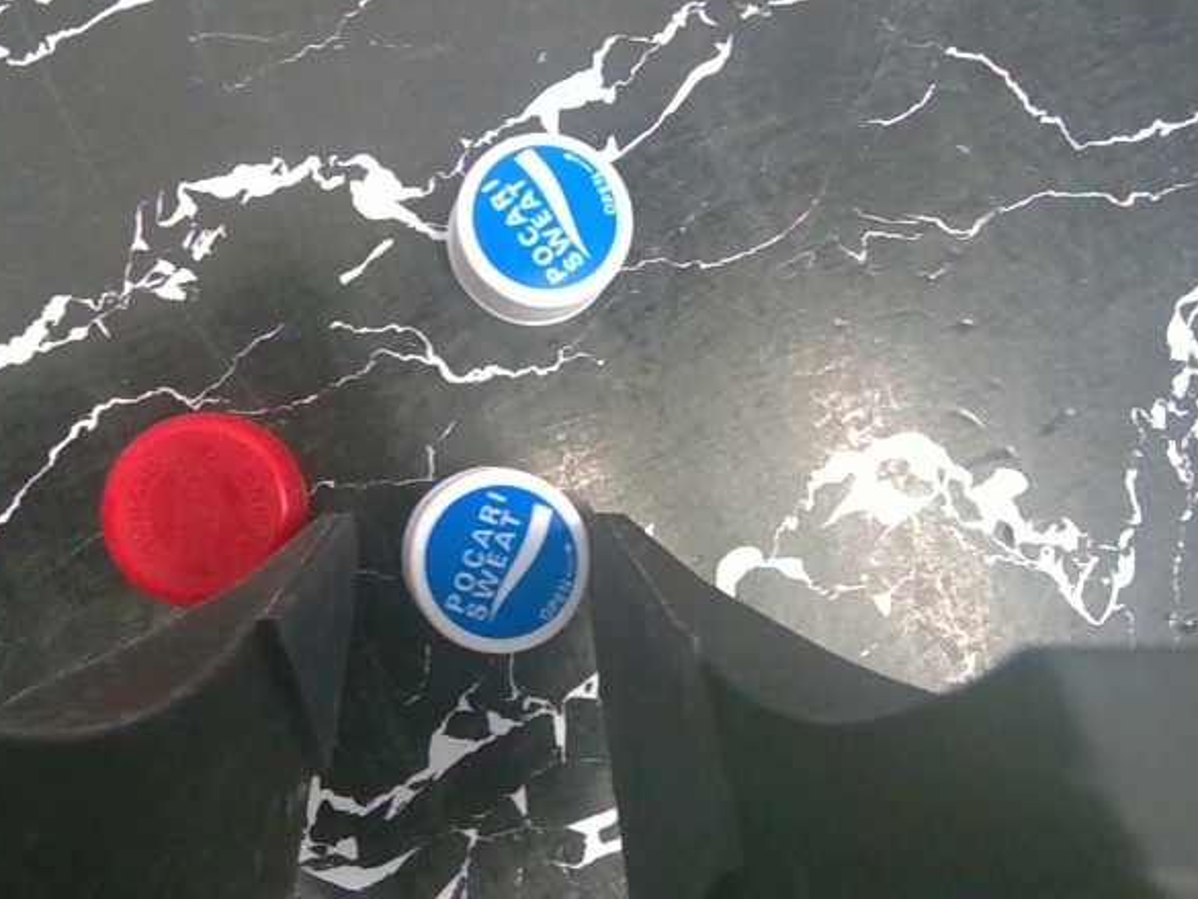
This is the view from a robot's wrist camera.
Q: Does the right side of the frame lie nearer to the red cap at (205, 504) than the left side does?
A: no
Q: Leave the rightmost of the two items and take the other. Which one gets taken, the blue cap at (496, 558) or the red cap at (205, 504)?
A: the red cap
